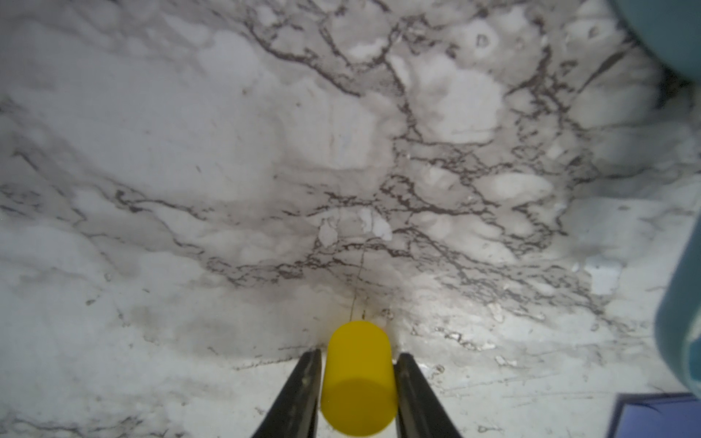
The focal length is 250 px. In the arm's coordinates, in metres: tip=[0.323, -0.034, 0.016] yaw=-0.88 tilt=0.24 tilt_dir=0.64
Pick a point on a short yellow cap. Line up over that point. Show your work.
Short yellow cap: pixel (358, 379)
Spot straight below the gripper: (354, 362)
Error right in the image ≈ 0.000 m
Error up in the image ≈ 0.009 m, ignoring height (the point only appears below the landing spot because of the viewpoint)
Image right, in the arm's axes = (cos(yaw), sin(yaw)) = (cos(-0.88), sin(-0.88)) = (0.637, -0.771)
Image up, in the arm's axes = (-sin(yaw), cos(yaw)) = (0.771, 0.637)
Move = error right × image right + error up × image up = 0.000 × (0.637, -0.771) + 0.009 × (0.771, 0.637) = (0.007, 0.006) m
Target = tip + move = (0.323, -0.034) + (0.007, 0.006) = (0.330, -0.028) m
Distance to move = √(0.007² + 0.006²) = 0.009 m
Lined up before moving (within 0.02 m)? 0.009 < 0.02, so yes
